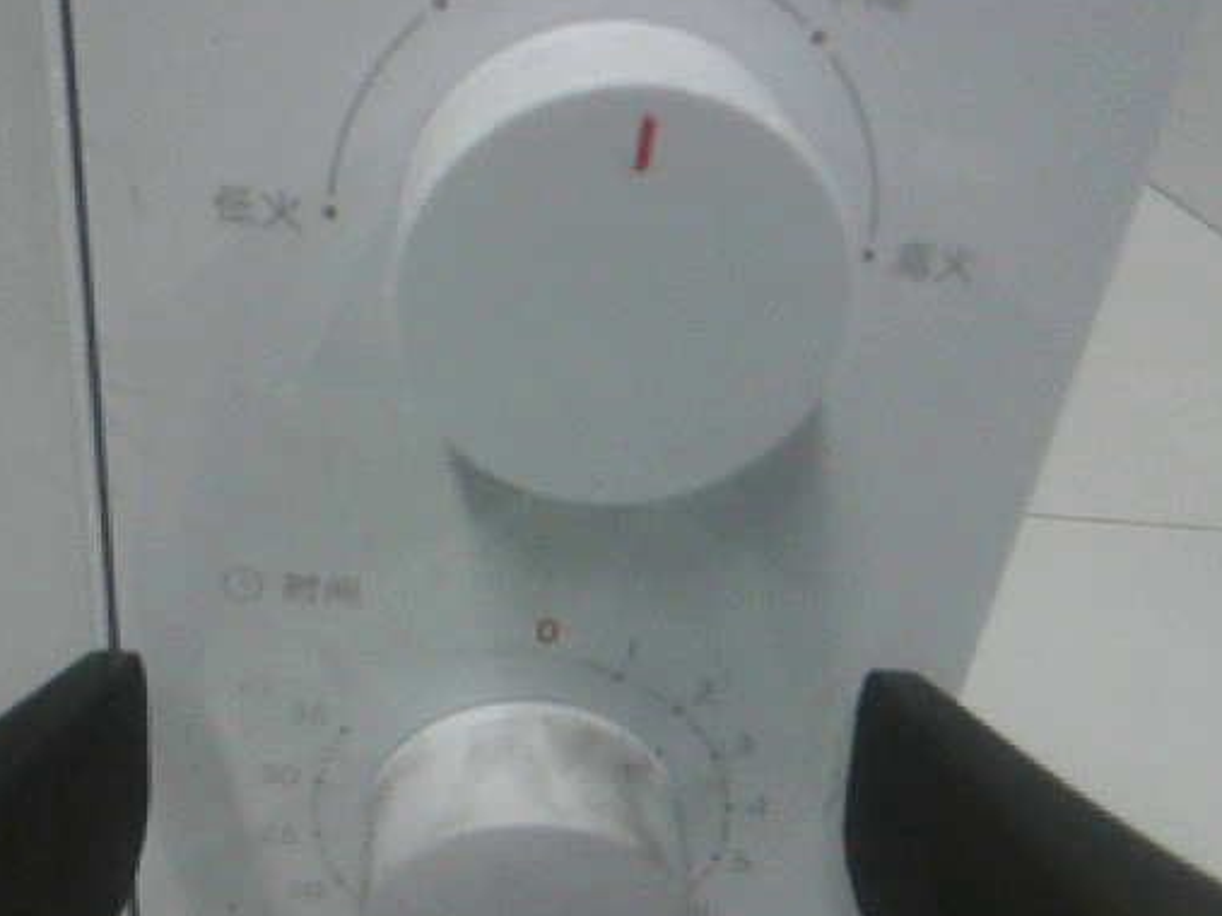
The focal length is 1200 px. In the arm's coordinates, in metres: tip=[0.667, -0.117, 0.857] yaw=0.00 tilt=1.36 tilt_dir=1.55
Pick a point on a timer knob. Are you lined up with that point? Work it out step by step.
Timer knob: pixel (526, 864)
Where the gripper would land if lowered straight down: (515, 743)
Error right in the image ≈ 0.002 m
Error up in the image ≈ -0.005 m
Image right, in the arm's axes = (cos(yaw), sin(yaw)) = (cos(0.00), sin(0.00)) = (1.000, 0.000)
Image up, in the arm's axes = (-sin(yaw), cos(yaw)) = (0.000, 1.000)
Move = error right · image right + error up · image up = 0.002 · (1.000, 0.000) + (-0.005) · (0.000, 1.000) = (0.002, -0.005) m
Goal = tip + move = (0.667, -0.117) + (0.002, -0.005) = (0.669, -0.122) m
Distance to move = √(0.002² + (-0.005)²) = 0.005 m
Lined up (within 0.02 m)? 0.005 < 0.02, so yes
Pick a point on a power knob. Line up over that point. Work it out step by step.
Power knob: pixel (623, 295)
Where the gripper would land if lowered straight down: (515, 743)
Error right in the image ≈ 0.003 m
Error up in the image ≈ 0.001 m
Image right, in the arm's axes = (cos(yaw), sin(yaw)) = (cos(0.00), sin(0.00)) = (1.000, 0.000)
Image up, in the arm's axes = (-sin(yaw), cos(yaw)) = (0.000, 1.000)
Move = error right · image right + error up · image up = 0.003 · (1.000, 0.000) + 0.001 · (0.000, 1.000) = (0.003, 0.001) m
Goal = tip + move = (0.667, -0.117) + (0.003, 0.001) = (0.670, -0.116) m
Distance to move = √(0.003² + 0.001²) = 0.003 m
Lined up to begin with (within 0.02 m)? 0.003 < 0.02, so yes
